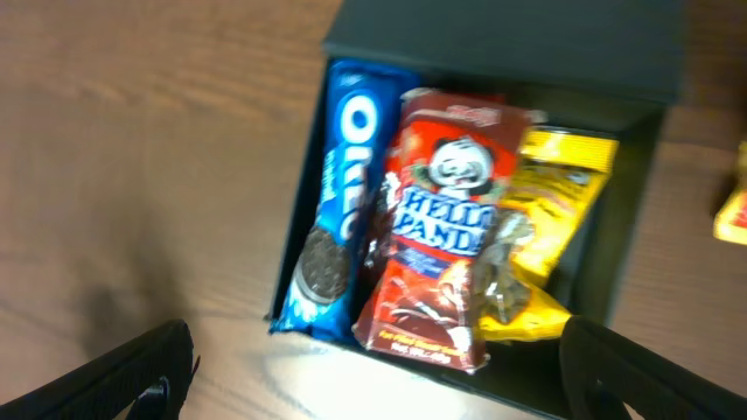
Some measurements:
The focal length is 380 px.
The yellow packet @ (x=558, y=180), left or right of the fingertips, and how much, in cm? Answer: 13 cm to the right to line up with the yellow packet @ (x=558, y=180).
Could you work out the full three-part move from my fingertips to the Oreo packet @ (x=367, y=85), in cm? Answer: 0 cm to the left, 4 cm up and 17 cm forward to reach the Oreo packet @ (x=367, y=85).
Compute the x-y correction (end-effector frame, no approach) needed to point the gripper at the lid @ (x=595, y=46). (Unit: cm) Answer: You'd go 12 cm to the right and 7 cm up.
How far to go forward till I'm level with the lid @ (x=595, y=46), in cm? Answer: About 15 cm, forward only.
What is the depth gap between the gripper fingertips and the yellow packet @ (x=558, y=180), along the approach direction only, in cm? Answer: 17 cm from the fingertips.
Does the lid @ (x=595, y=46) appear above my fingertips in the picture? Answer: Yes.
